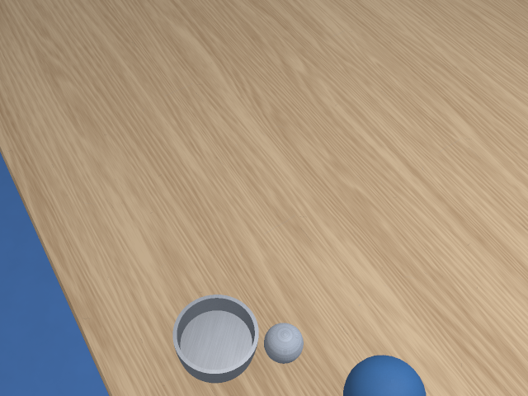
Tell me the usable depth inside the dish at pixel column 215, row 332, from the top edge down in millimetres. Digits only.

18

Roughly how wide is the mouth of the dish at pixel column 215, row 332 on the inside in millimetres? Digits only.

58

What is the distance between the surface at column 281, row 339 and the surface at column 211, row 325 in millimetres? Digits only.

62

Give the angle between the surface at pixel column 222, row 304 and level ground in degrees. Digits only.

85

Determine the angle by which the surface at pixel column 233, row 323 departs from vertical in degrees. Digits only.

90

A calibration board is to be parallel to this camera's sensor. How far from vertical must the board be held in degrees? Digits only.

51

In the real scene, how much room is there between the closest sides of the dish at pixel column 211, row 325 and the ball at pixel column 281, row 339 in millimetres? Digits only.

5

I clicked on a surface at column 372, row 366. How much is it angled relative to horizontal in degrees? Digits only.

38

